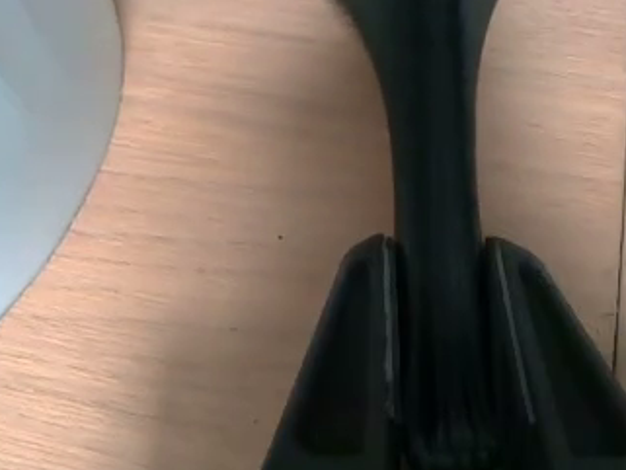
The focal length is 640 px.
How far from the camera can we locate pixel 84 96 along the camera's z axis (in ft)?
0.551

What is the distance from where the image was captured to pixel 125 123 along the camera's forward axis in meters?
0.171

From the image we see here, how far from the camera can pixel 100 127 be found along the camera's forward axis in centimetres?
17.2

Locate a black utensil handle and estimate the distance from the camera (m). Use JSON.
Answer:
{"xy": [428, 125], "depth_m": 0.139}

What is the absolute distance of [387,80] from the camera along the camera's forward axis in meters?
0.149

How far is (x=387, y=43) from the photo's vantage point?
5.90 inches

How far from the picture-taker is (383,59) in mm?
151

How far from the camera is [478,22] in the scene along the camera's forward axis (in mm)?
151

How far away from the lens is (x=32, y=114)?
157mm
